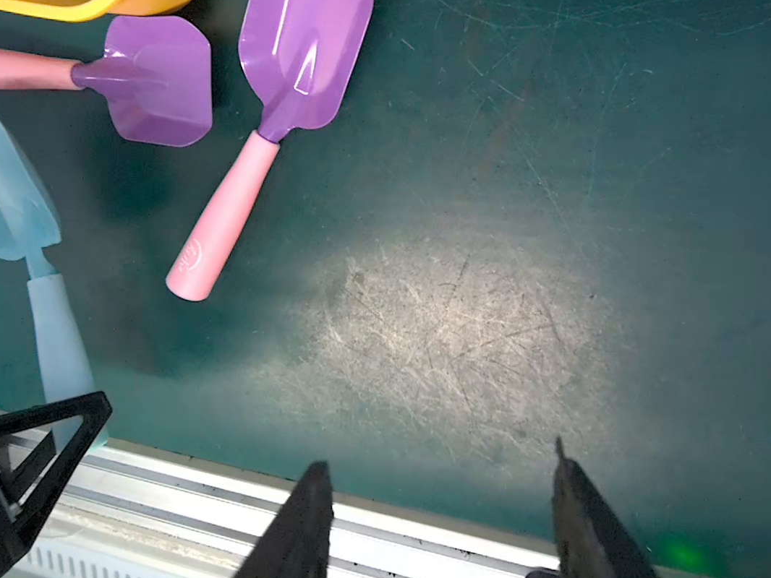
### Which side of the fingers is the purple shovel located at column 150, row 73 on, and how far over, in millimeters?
left: 171 millimeters

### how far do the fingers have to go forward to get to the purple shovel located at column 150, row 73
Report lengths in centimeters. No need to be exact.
about 23 centimeters

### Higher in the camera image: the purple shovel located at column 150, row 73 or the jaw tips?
the purple shovel located at column 150, row 73

